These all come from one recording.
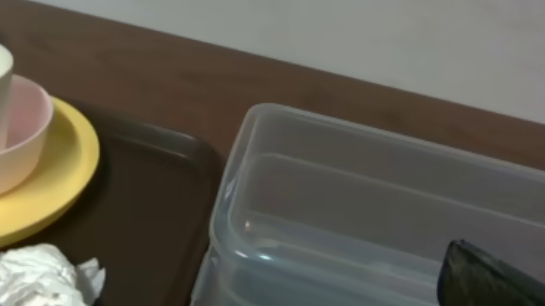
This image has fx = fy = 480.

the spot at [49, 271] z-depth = 0.24 m
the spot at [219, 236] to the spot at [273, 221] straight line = 0.15 m
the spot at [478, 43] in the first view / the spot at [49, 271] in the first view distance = 0.52 m
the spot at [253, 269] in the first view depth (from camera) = 0.19 m
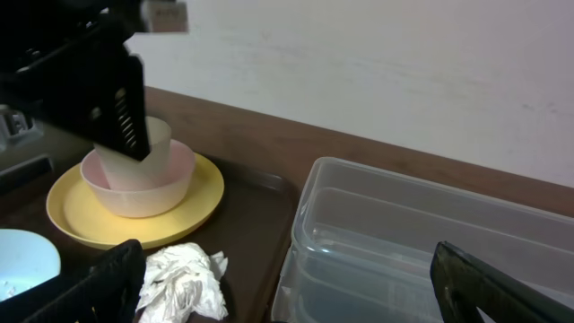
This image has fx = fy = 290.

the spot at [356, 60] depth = 0.53 m
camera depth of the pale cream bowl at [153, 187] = 0.30 m
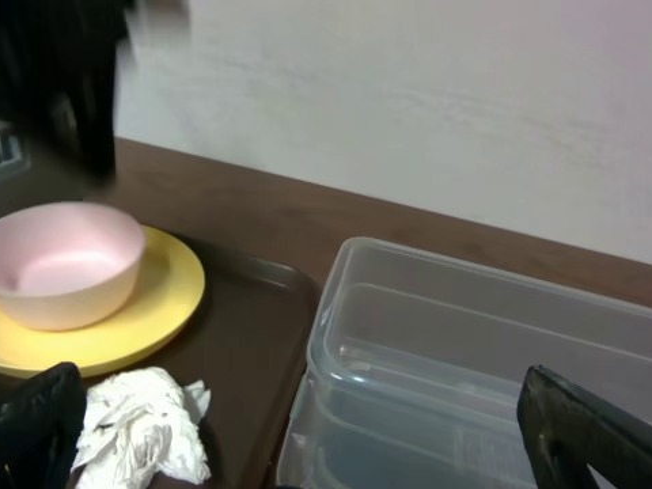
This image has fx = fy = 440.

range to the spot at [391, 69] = 0.53 m
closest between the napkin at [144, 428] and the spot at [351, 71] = The napkin at [144, 428]
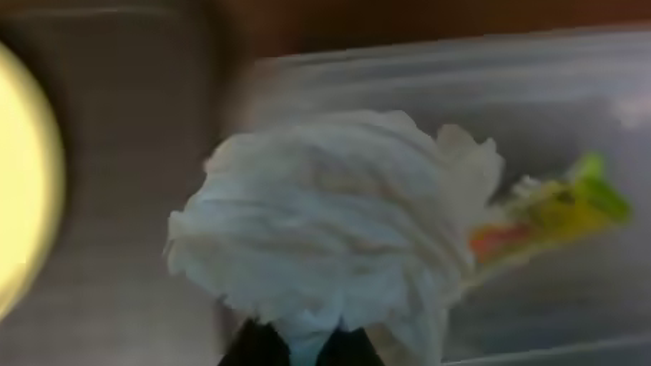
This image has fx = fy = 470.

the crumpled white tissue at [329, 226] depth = 0.09 m
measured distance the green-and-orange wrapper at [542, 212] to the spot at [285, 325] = 0.24 m
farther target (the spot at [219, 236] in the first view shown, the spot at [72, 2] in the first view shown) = The spot at [72, 2] in the first view shown
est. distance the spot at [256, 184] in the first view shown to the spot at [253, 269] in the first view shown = 0.14 m
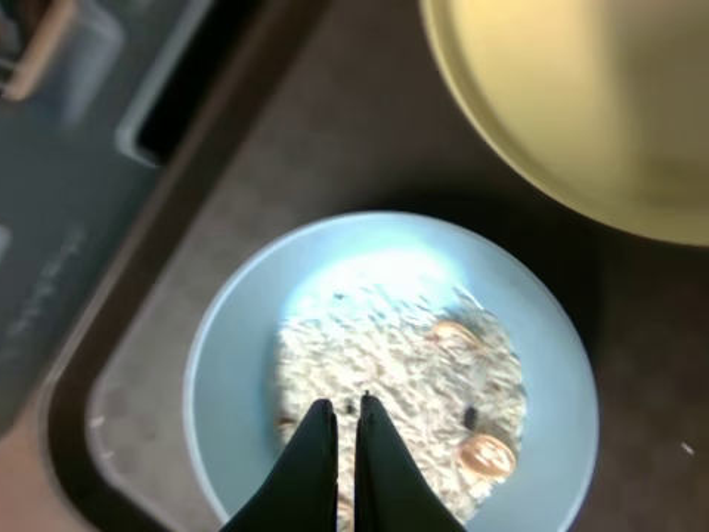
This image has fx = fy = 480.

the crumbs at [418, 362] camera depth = 0.16 m
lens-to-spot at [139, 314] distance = 0.19 m
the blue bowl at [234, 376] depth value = 0.16 m
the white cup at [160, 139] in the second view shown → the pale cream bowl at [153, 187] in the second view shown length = 0.05 m
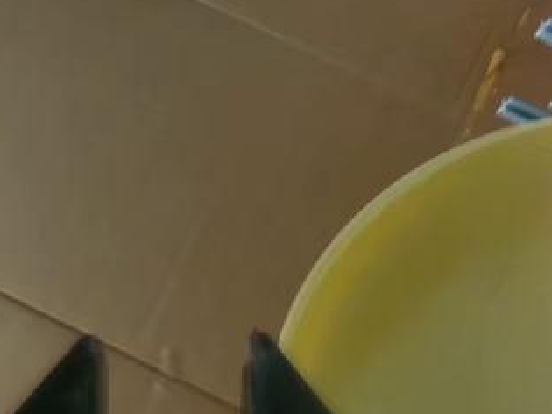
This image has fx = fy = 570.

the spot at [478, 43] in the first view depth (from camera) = 0.57 m
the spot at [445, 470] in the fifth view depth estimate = 0.16 m
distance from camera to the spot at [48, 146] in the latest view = 0.58 m
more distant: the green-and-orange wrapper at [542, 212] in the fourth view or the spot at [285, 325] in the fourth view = The green-and-orange wrapper at [542, 212] in the fourth view
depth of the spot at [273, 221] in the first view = 0.35 m
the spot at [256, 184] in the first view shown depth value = 0.32 m
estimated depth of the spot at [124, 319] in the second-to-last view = 0.19 m
